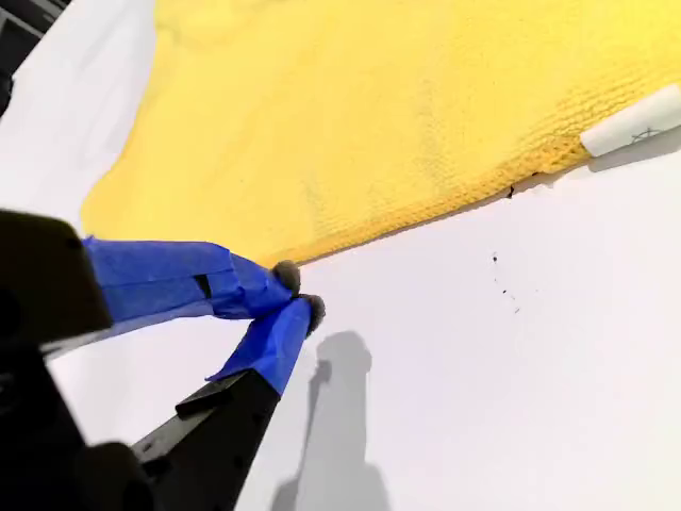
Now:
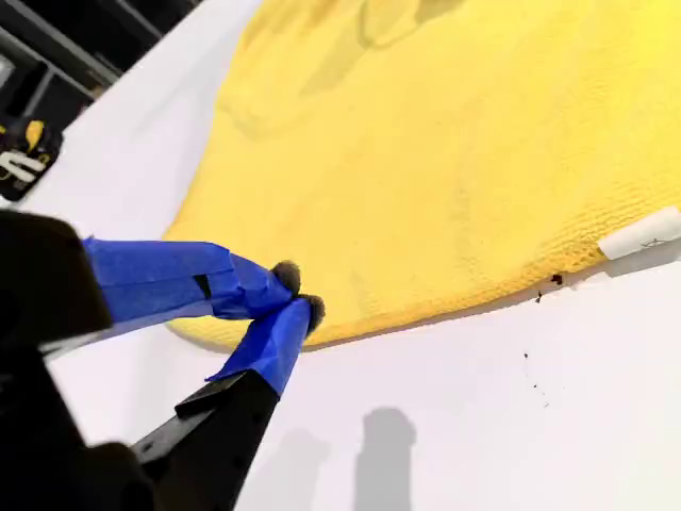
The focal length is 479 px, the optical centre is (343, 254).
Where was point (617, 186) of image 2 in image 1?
[607, 63]
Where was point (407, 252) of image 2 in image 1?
[366, 161]
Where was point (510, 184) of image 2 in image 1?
[483, 73]
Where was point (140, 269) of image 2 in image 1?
on the gripper
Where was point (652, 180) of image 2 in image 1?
[648, 52]
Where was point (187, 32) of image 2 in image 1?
out of view
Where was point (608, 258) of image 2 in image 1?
[591, 155]
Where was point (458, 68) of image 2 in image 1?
out of view
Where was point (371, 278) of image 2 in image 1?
[328, 192]
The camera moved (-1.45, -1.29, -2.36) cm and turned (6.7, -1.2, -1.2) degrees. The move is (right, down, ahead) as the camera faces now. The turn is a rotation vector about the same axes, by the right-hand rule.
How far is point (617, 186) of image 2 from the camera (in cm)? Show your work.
Match in image 1: (607, 63)
Lens distortion: small
With the camera's turn undone = (607, 63) rotated by (-6.7, 1.2, 1.2) degrees = (613, 129)
Disparity in y = 129 - 186 = -57 px
Pixels from centre = 129 - 254 = -125 px
Depth = (focal length * move down - pixels from centre * move ahead) / disparity = (479 * (-1.29) - (-125) * (-2.36)) / (-57) = (-617.91 - 295) / (-57) = -912.91 / (-57) = 16.0 cm
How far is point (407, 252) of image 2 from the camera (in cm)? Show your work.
Match in image 1: (366, 161)
Lens distortion: small
With the camera's turn undone = (366, 161) rotated by (-6.7, 1.2, 1.2) degrees = (377, 219)
Disparity in y = 219 - 252 = -33 px
Pixels from centre = 219 - 254 = -35 px
Depth = (focal length * move down - pixels from centre * move ahead) / disparity = (479 * (-1.29) - (-35) * (-2.36)) / (-33) = (-617.91 - 82.6) / (-33) = -700.51 / (-33) = 21.2 cm
